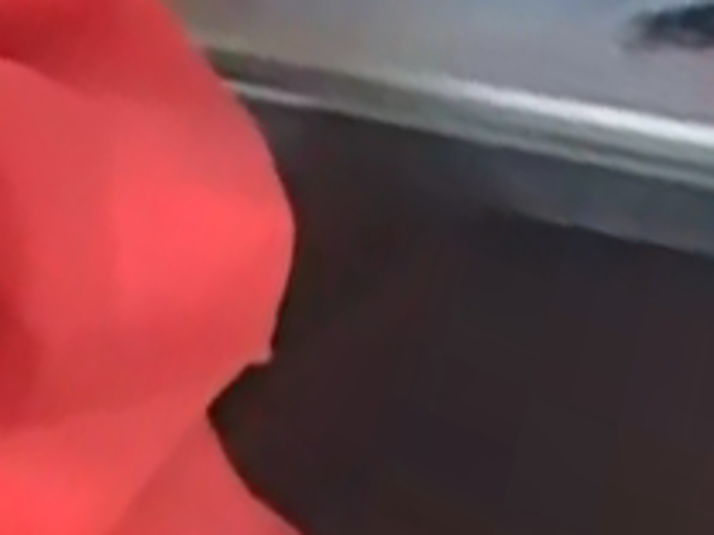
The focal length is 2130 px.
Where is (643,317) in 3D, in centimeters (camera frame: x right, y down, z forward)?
(9.3, 1.6, 68.8)

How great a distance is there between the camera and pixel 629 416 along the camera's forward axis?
726 millimetres

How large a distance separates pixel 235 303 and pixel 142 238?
2.6 cm

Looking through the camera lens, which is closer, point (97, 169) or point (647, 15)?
point (97, 169)

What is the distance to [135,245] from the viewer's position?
0.35 metres

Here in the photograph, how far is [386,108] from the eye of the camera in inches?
26.94

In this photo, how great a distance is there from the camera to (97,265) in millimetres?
350

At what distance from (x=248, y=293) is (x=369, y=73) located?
1.221 feet

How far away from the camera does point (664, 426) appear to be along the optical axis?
2.384 feet

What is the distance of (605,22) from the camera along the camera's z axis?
69.6 cm

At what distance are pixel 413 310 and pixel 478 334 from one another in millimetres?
24

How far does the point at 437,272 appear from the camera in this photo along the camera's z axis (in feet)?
2.33

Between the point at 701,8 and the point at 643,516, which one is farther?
the point at 643,516

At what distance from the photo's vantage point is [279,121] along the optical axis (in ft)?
2.26

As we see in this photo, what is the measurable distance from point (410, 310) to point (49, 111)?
0.36 m

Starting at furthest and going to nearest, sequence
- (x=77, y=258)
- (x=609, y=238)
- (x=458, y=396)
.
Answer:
(x=458, y=396) → (x=609, y=238) → (x=77, y=258)

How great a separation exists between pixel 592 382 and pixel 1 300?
39.7 cm

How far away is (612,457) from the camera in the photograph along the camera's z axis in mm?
745

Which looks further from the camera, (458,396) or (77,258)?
(458,396)

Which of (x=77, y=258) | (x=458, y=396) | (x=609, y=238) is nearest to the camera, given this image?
(x=77, y=258)

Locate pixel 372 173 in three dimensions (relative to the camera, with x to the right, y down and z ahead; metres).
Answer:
(0.005, -0.031, 0.695)

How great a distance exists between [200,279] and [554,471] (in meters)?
0.43

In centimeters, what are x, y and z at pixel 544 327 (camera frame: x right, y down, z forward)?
(6.2, 2.0, 71.1)
